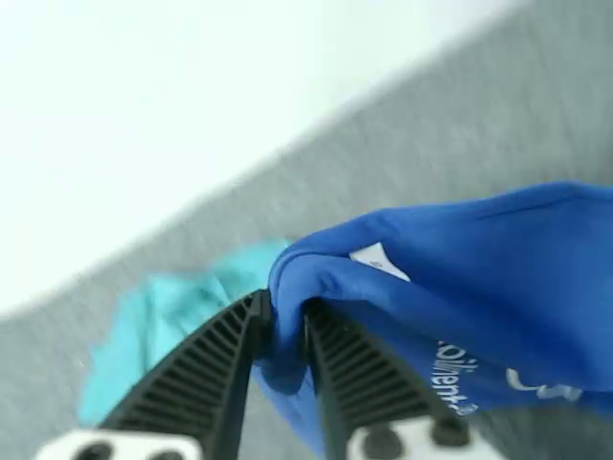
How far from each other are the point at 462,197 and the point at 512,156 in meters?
0.057

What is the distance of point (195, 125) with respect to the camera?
440 mm

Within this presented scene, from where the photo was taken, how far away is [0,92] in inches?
14.09

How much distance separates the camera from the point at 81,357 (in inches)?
18.09

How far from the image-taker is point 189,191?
1.622 ft

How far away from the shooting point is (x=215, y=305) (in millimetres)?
382

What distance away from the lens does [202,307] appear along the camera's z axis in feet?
1.236

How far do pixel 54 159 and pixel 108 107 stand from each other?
0.252 feet

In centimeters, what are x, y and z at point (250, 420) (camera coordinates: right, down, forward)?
(-4.5, 15.5, 35.6)

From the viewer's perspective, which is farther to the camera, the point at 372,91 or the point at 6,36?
the point at 372,91

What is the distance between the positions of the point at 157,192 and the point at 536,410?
1.330 ft

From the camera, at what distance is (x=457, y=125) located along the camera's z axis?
0.417 meters

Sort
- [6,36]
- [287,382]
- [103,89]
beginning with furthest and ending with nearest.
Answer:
[103,89] > [6,36] > [287,382]

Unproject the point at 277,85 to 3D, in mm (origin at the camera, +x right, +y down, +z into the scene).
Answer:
(-28, -147, 439)

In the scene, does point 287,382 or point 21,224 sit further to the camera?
point 21,224

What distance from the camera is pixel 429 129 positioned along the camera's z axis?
16.84 inches

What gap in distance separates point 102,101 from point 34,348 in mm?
298

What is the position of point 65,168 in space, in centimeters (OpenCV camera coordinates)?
(-23.5, -6.2, 42.5)

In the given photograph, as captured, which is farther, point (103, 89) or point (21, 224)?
point (21, 224)

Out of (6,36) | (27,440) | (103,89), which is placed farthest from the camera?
(27,440)

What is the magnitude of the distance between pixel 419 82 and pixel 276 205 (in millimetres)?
200

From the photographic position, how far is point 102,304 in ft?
1.595

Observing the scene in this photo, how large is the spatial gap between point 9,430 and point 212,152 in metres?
0.361
